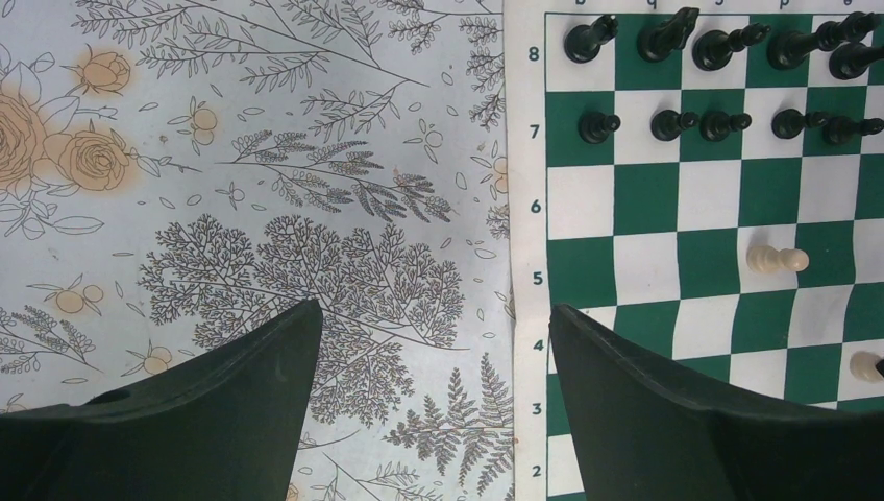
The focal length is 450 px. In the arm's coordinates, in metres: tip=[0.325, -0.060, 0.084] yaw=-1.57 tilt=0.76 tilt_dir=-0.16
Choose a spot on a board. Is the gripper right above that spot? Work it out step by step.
Board: pixel (642, 213)
Where the gripper would land: (416, 273)
Error right in the image ≈ 0.121 m
Error up in the image ≈ 0.030 m
Image right, in the arm's axes = (cos(yaw), sin(yaw)) = (cos(-1.57), sin(-1.57)) = (0.001, -1.000)
Image up, in the arm's axes = (-sin(yaw), cos(yaw)) = (1.000, 0.001)
Move = error right × image right + error up × image up = 0.121 × (0.001, -1.000) + 0.030 × (1.000, 0.001) = (0.030, -0.121) m
New position = tip + move = (0.325, -0.060) + (0.030, -0.121) = (0.355, -0.181) m
Length of the move = √(0.030² + (-0.121)²) = 0.125 m
Lined up (within 0.02 m)? 0.125 ≥ 0.02, so no
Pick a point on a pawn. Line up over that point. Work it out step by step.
Pawn: pixel (768, 260)
Where the gripper would land: (416, 273)
Error right in the image ≈ 0.192 m
Error up in the image ≈ 0.005 m
Image right, in the arm's axes = (cos(yaw), sin(yaw)) = (cos(-1.57), sin(-1.57)) = (0.001, -1.000)
Image up, in the arm's axes = (-sin(yaw), cos(yaw)) = (1.000, 0.001)
Move = error right × image right + error up × image up = 0.192 × (0.001, -1.000) + 0.005 × (1.000, 0.001) = (0.005, -0.192) m
New position = tip + move = (0.325, -0.060) + (0.005, -0.192) = (0.330, -0.252) m
Length of the move = √(0.005² + (-0.192)²) = 0.192 m
Lined up before the move (within 0.02 m)? 0.192 ≥ 0.02, so no
